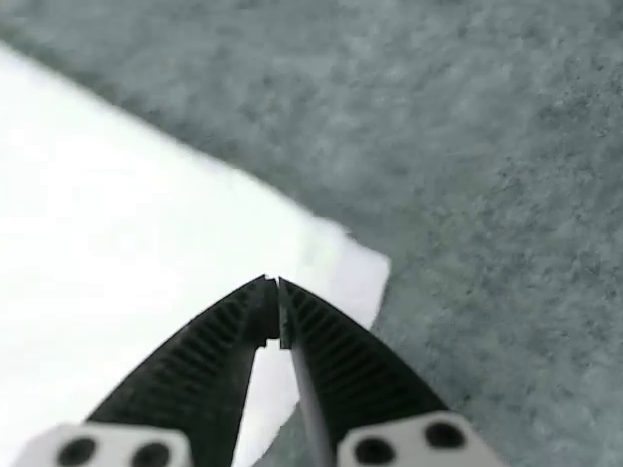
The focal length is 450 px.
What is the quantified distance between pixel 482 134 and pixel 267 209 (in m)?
0.076

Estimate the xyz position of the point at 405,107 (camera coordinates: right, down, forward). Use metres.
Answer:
(0.030, -0.041, 0.148)

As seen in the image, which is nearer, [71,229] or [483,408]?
[71,229]

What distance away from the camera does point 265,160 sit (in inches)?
5.85

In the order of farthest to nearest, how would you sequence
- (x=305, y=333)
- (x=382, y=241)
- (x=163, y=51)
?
(x=382, y=241), (x=163, y=51), (x=305, y=333)

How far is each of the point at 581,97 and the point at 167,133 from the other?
137 mm

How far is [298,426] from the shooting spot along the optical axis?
0.179 meters

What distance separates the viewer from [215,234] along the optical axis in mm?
154

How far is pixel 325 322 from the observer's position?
113 mm

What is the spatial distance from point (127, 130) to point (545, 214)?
0.145m

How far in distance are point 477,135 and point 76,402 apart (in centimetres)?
17.2

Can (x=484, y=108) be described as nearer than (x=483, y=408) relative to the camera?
Yes

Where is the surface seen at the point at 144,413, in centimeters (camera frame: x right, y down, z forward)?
(-3.0, 3.2, 8.2)

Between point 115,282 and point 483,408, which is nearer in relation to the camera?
point 115,282

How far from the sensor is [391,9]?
140mm

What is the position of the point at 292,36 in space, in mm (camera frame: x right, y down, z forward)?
(-6, -60, 139)

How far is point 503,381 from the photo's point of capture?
18.2cm

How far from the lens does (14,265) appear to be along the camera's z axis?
5.97 inches

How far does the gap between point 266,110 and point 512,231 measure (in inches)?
3.80

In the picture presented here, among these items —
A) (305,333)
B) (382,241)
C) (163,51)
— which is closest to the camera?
(305,333)

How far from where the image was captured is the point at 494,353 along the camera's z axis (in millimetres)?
178

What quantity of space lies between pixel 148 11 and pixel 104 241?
0.241 feet

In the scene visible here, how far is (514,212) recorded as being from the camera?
0.533ft
